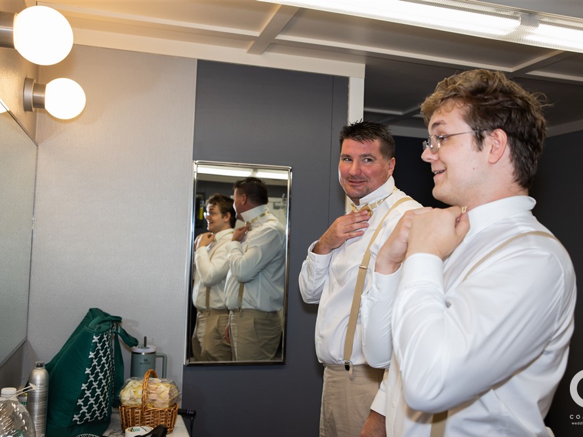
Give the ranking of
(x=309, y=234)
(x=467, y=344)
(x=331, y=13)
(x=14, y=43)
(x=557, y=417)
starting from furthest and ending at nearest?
(x=557, y=417), (x=309, y=234), (x=331, y=13), (x=14, y=43), (x=467, y=344)

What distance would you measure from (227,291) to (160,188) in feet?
2.43

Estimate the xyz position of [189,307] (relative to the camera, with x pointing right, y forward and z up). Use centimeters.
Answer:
(-61, 331, -53)

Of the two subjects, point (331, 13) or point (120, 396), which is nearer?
point (120, 396)

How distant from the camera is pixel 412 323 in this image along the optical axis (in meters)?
1.12

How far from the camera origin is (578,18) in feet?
7.99

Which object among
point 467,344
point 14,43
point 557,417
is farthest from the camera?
point 557,417

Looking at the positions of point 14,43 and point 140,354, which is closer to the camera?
point 14,43

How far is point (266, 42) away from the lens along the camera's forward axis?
327 centimetres

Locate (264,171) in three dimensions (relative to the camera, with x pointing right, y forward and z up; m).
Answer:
(-0.17, 3.48, 0.29)

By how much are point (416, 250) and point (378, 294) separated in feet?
1.38

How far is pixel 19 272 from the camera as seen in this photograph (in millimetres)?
2661

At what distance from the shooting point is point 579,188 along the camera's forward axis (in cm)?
497

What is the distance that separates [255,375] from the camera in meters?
3.43

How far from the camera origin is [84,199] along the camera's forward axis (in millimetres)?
3204

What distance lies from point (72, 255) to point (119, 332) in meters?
0.76

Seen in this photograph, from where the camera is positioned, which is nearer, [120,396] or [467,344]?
[467,344]

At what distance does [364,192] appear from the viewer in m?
2.61

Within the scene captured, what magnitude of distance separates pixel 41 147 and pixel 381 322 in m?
2.37

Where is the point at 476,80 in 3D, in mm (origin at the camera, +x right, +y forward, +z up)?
(464, 1380, 346)

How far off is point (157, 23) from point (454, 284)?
8.00 feet

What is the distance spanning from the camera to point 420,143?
19.0ft

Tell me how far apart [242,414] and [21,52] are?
7.75ft
